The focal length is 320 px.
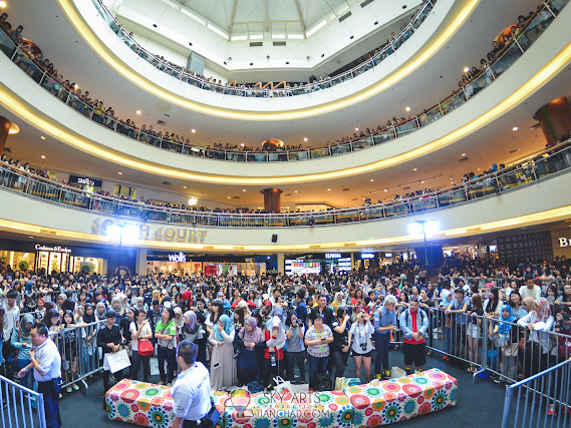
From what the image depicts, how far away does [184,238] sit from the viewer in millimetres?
18730

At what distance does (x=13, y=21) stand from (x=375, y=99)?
64.4ft

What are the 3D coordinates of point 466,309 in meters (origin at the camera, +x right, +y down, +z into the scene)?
(3.85, 2.04, 6.94)

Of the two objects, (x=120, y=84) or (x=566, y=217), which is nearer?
(x=566, y=217)

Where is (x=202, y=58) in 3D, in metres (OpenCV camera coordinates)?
(-7.01, -13.06, 26.54)

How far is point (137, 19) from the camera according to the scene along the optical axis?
931 inches

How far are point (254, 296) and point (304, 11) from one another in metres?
26.5

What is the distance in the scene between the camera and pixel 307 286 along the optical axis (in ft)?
38.4

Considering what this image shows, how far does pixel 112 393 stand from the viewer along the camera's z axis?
4.85 metres

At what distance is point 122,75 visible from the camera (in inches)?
700

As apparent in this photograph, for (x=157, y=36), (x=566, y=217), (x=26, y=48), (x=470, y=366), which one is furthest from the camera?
(x=157, y=36)

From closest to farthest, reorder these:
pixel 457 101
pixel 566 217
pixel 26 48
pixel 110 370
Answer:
pixel 110 370 < pixel 566 217 < pixel 26 48 < pixel 457 101

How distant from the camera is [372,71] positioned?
67.3 ft

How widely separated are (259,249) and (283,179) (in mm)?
5652

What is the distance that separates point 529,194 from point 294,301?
9330 mm

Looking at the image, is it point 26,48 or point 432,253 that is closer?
point 26,48

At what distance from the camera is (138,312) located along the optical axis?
594 centimetres

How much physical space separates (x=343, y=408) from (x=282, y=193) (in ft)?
73.3

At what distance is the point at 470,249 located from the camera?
24.7 meters

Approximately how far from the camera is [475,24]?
50.1ft

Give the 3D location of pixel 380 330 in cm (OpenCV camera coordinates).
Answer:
(183, 224, 620)

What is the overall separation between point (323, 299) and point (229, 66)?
2724 cm

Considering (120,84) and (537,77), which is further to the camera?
(120,84)
